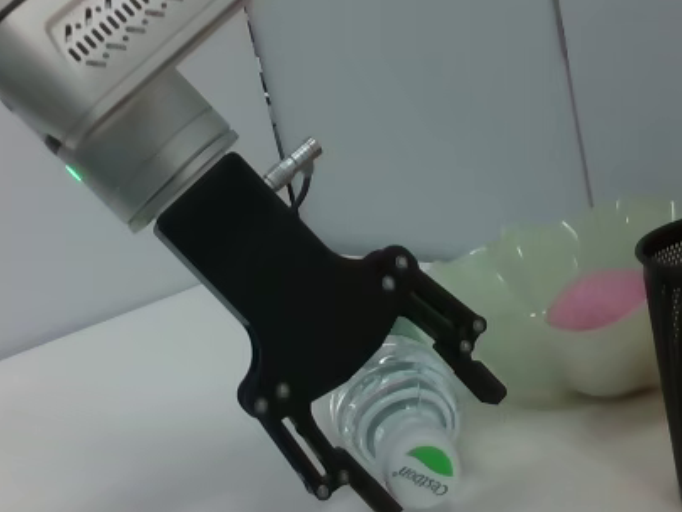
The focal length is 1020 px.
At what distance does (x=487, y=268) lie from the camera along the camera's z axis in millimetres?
621

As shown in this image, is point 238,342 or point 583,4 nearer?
point 583,4

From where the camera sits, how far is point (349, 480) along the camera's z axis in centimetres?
41.0

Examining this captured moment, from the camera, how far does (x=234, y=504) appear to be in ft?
1.61

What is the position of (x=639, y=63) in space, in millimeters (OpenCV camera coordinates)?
(181, -118, 622)

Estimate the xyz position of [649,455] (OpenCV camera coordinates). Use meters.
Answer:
(0.134, 0.087, 0.446)

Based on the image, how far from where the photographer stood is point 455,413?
1.412ft

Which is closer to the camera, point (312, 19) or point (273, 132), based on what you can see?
point (312, 19)

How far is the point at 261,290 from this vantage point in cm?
38.0

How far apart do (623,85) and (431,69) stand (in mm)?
182

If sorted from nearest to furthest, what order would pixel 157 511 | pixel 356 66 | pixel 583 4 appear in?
pixel 157 511, pixel 583 4, pixel 356 66

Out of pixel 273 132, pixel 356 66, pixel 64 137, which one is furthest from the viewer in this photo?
pixel 273 132

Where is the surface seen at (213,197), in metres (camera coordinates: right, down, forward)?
(-0.047, -0.021, 0.374)

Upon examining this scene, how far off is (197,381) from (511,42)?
315 mm

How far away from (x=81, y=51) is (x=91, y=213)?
22.61 inches

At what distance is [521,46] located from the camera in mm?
695

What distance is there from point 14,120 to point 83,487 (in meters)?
0.40

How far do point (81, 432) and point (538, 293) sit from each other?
0.971 ft

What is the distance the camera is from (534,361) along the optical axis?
50.4 centimetres

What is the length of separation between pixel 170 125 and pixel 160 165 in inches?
0.60

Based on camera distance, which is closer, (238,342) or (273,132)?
(238,342)

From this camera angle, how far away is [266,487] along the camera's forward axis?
503mm

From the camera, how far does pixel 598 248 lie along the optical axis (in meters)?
0.63
